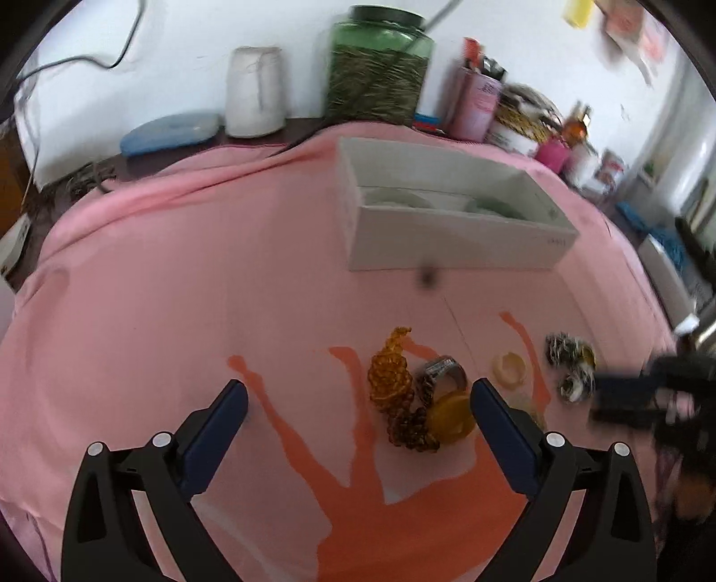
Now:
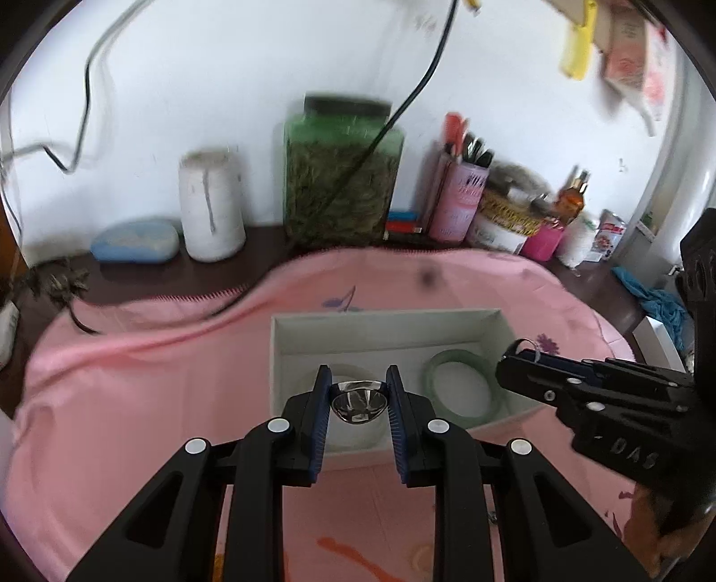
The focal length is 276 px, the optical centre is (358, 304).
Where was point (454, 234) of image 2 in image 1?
[473, 135]
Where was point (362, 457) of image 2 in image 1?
[438, 231]
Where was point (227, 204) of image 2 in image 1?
[275, 87]
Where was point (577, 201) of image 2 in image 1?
[581, 131]
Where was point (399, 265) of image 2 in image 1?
[431, 143]
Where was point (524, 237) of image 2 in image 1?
[535, 144]
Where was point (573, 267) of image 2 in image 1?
[579, 186]
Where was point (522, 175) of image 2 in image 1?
[531, 94]
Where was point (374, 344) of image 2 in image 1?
[422, 182]
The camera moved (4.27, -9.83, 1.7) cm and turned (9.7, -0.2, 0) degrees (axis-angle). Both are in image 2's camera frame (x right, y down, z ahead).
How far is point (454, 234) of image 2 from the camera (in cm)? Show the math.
Same point in image 1: (473, 135)
Lens distortion: too large to triangulate
Estimated depth ≈ 34.5 cm
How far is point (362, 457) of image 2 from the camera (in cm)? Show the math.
Same point in image 1: (438, 231)
Lens distortion: too large to triangulate
Estimated depth ≈ 13.3 cm
